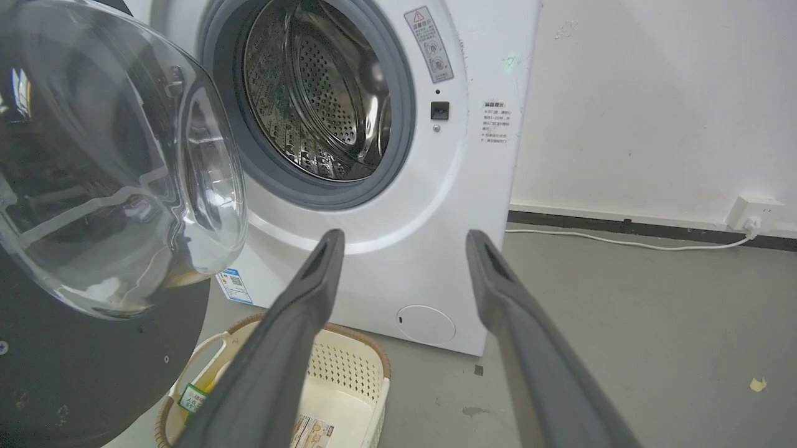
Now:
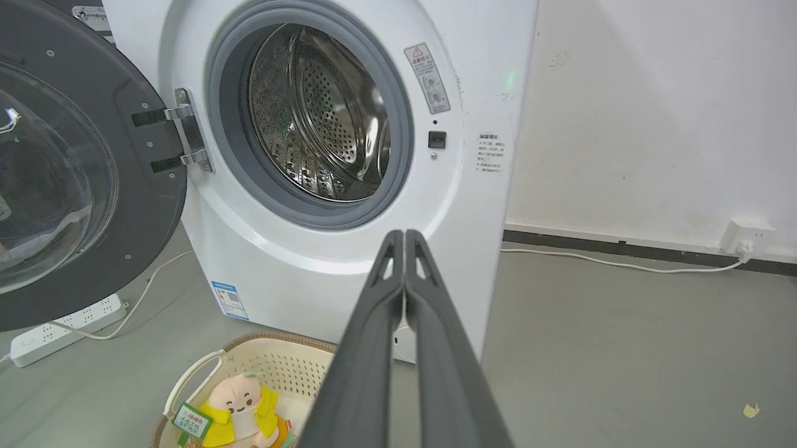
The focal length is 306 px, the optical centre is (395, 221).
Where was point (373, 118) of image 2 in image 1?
[373, 97]
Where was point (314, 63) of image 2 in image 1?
[311, 41]
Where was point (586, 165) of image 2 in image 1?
[591, 141]
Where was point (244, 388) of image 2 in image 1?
hidden
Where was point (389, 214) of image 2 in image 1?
[392, 191]
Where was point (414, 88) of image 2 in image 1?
[415, 56]
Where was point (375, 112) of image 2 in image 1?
[375, 91]
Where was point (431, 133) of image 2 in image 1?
[433, 104]
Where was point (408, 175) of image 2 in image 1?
[410, 150]
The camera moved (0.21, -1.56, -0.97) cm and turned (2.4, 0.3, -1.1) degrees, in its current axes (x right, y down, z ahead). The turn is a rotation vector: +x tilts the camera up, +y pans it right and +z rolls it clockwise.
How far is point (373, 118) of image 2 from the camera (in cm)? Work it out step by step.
Same point in image 1: (373, 97)
Lens distortion: small
Corrected for the turn = (373, 97) rotated by (-2.4, -0.3, 1.1) degrees = (374, 111)
Disparity in y = 111 - 118 = -7 px, too small to triangulate
Estimated depth ≈ 76.3 cm
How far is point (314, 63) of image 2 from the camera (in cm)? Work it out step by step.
Same point in image 1: (311, 41)
Lens distortion: small
Corrected for the turn = (311, 41) rotated by (-2.4, -0.3, 1.1) degrees = (315, 56)
Disparity in y = 56 - 63 = -7 px, too small to triangulate
Estimated depth ≈ 74.4 cm
